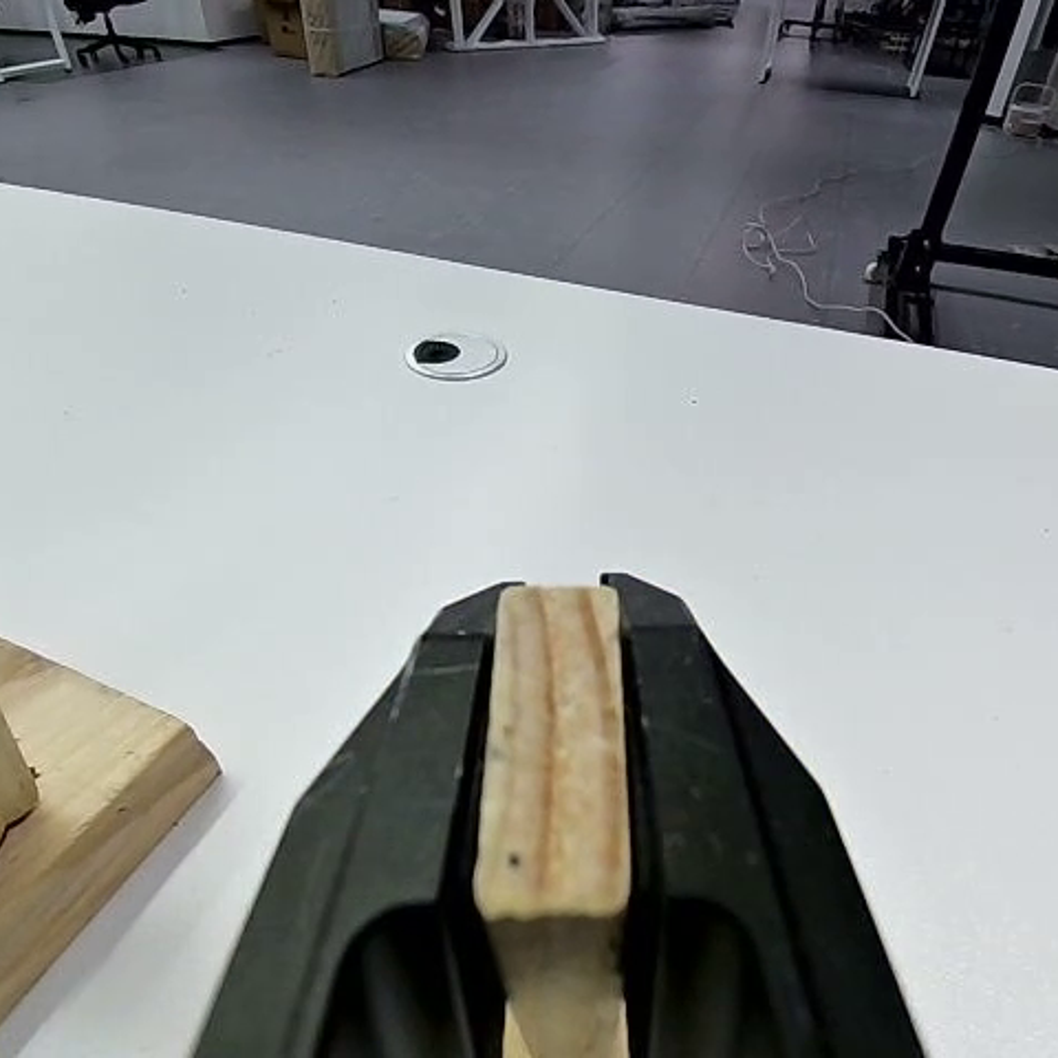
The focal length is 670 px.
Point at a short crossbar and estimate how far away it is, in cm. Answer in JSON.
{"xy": [558, 750], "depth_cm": 6.4}
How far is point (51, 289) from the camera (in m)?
0.399
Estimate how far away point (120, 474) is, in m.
0.281
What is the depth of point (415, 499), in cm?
27.4
